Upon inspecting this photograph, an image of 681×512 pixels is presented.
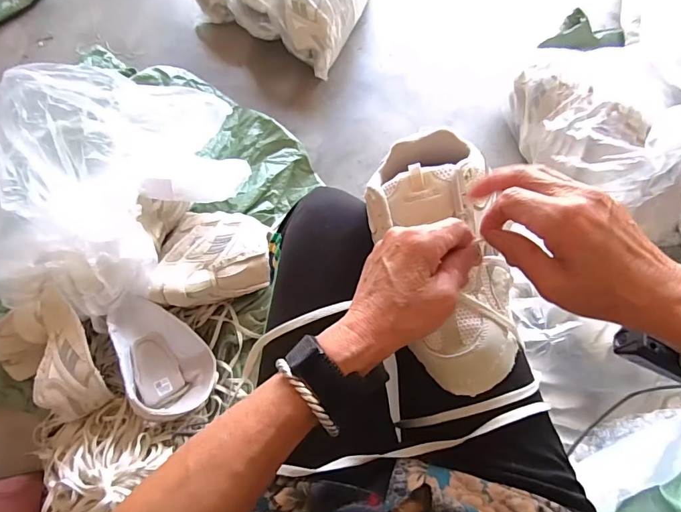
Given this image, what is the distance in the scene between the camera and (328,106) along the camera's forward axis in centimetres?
108.6

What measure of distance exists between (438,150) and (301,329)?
0.700 ft

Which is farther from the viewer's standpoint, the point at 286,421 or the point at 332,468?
the point at 332,468

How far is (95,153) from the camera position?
27.43 inches

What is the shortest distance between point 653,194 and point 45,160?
3.543 ft

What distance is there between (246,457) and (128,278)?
1.925 ft

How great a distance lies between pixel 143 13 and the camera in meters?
1.261

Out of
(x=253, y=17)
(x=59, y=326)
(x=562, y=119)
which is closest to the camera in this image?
(x=59, y=326)

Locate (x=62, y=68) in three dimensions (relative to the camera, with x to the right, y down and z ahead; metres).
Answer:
(-0.422, -0.284, 0.669)

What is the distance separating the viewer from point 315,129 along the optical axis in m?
1.052

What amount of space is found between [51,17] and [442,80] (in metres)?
1.152

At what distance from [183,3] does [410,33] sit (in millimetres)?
655

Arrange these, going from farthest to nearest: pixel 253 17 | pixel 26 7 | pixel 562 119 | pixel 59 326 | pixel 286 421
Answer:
pixel 26 7 > pixel 253 17 > pixel 562 119 > pixel 59 326 > pixel 286 421

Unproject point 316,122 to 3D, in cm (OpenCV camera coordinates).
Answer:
(-5.8, -32.1, 106.0)

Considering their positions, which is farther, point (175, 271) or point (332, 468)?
point (175, 271)

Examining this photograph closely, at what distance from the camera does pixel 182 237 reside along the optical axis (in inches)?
32.65

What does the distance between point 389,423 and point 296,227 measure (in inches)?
8.97

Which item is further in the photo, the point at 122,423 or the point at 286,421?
the point at 122,423

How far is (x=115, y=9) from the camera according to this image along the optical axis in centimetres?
127.6

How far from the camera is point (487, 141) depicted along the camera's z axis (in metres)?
1.073

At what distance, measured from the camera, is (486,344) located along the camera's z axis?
14.53 inches

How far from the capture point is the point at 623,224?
250mm

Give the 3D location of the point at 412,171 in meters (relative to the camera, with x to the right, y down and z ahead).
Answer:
(0.065, -0.076, 0.391)
